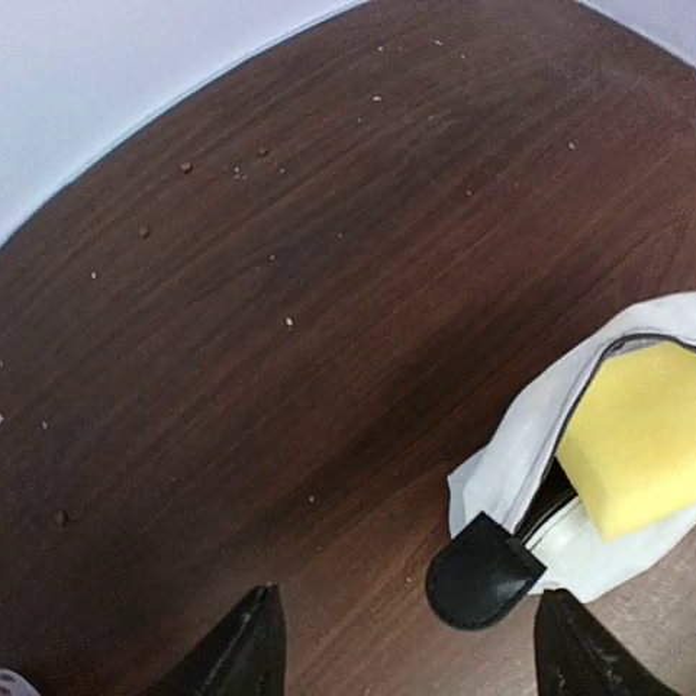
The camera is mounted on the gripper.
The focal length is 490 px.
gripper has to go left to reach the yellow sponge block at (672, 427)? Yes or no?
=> No
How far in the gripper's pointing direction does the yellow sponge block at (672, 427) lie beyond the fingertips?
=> 8.0 cm
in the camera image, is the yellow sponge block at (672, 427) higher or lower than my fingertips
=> Higher
